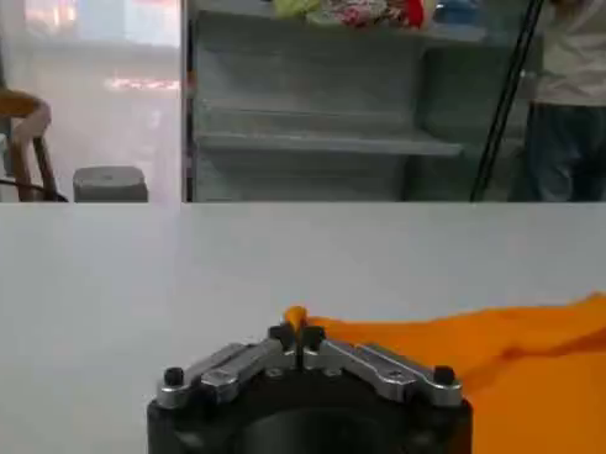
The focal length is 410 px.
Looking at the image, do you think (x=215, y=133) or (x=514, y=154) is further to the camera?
(x=514, y=154)

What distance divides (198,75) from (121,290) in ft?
4.179

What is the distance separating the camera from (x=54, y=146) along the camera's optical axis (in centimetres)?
159.4

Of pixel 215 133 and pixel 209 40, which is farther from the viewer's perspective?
pixel 209 40

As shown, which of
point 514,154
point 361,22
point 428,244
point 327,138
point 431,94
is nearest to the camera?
point 428,244

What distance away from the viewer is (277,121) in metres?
1.416

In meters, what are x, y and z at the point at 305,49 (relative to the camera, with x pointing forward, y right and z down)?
(1.503, 0.006, -0.650)

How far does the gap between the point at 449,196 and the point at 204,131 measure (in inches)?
36.37

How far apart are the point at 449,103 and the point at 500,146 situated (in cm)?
25.7

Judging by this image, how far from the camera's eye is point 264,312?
0.338 m

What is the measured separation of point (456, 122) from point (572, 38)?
38.9cm

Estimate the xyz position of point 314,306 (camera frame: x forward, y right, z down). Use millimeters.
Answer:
(354, 9, 69)

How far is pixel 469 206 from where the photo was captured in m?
0.646

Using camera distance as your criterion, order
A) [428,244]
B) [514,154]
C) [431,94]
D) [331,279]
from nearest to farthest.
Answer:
[331,279] < [428,244] < [514,154] < [431,94]

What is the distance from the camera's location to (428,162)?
165.5 centimetres

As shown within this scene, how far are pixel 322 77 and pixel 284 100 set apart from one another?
0.554 feet

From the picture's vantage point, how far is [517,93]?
1.383m

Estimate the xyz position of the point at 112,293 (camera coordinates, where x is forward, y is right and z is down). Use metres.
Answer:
(0.333, -0.162, 0.056)

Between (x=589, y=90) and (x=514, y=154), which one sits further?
(x=514, y=154)

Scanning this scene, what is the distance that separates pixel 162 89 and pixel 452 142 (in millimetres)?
1121

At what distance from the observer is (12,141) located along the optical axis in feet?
3.401

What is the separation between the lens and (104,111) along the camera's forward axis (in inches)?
62.26

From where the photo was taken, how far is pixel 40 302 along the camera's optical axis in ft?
1.013
